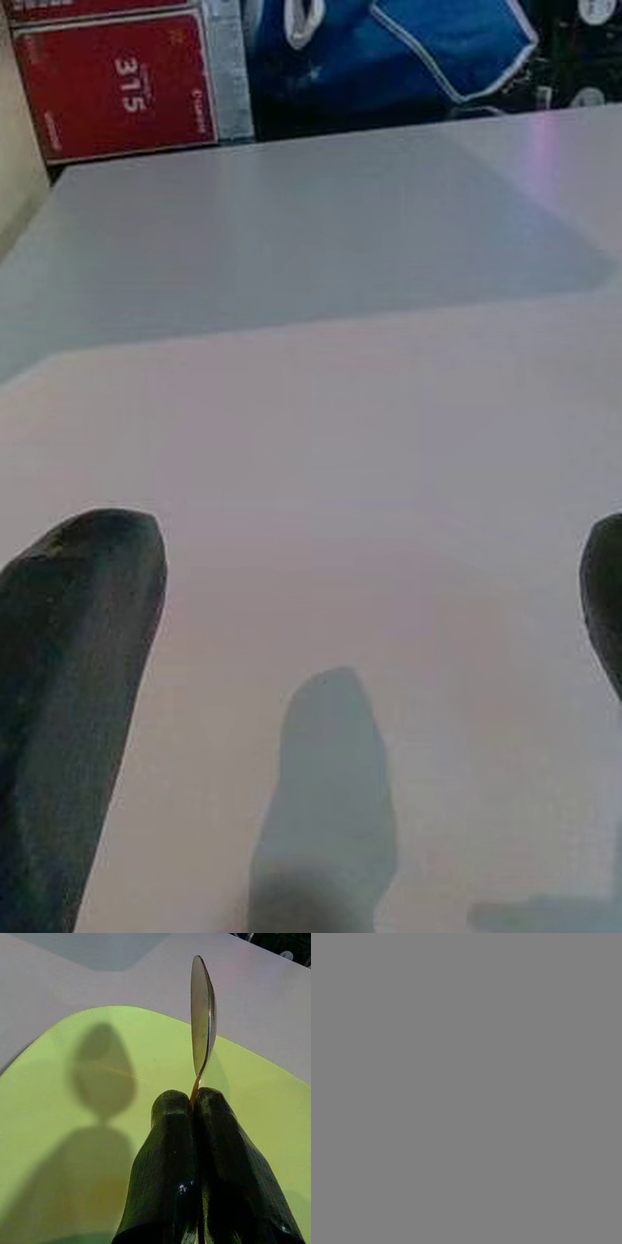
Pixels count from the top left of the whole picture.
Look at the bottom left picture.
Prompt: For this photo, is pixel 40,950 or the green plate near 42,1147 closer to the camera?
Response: The green plate near 42,1147.

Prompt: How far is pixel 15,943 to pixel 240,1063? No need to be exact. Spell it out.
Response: Twenty-three centimetres.

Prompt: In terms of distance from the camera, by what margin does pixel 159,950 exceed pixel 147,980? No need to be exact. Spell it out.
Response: Seven centimetres.

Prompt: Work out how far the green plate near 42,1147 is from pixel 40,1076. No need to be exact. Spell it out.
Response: Four centimetres.

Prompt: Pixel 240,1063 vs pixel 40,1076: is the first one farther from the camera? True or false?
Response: True.

